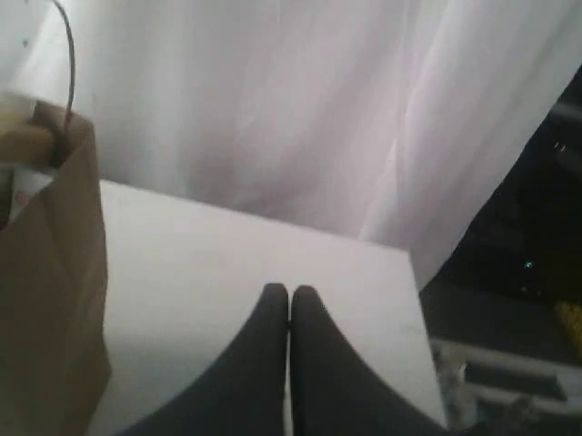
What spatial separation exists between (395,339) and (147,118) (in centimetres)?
47.5

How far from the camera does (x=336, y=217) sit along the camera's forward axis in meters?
0.78

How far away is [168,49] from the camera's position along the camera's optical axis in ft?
2.02

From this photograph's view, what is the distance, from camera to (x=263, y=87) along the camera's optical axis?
2.106 feet

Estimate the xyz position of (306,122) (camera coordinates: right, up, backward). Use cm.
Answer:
(2.4, 11.6, -67.1)

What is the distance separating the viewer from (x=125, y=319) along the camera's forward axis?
512 mm

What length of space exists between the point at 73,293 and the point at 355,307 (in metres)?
0.37

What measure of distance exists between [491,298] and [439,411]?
107.4cm

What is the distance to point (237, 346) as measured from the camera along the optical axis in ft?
0.28

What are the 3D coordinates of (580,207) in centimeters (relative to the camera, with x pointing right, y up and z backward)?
(90.4, -2.6, -140.8)

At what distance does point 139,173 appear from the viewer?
0.76m

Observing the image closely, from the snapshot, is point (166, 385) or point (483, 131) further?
point (483, 131)

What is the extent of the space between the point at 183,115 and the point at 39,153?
1.120ft

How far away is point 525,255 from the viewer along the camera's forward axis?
5.130 ft

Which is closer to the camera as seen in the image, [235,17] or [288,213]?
[235,17]

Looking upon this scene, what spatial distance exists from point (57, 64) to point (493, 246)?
4.637 feet

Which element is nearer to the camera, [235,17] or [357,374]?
[357,374]

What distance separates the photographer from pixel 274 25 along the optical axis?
0.59 metres

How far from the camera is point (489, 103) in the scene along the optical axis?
1.962 ft

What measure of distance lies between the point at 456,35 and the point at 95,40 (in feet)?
1.56

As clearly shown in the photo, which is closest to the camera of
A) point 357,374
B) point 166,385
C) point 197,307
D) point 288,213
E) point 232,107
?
point 357,374

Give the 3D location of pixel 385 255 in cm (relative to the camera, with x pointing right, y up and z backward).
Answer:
(14.1, -8.4, -66.4)

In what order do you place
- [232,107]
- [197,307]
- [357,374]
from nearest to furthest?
1. [357,374]
2. [197,307]
3. [232,107]
